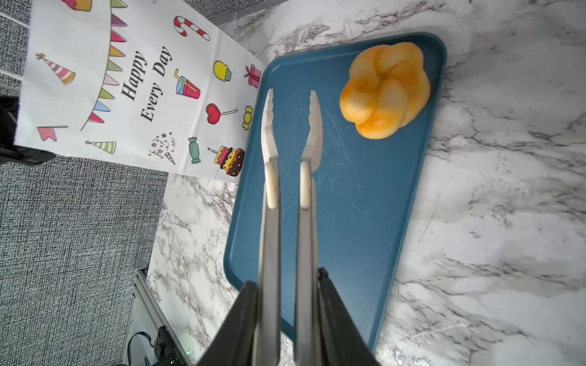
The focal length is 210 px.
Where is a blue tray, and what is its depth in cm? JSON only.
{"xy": [367, 174], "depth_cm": 24.9}
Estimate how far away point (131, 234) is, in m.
0.635
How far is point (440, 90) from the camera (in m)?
0.215
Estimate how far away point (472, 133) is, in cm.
19.6
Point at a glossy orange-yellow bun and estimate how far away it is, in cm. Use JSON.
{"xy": [385, 93], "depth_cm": 21.0}
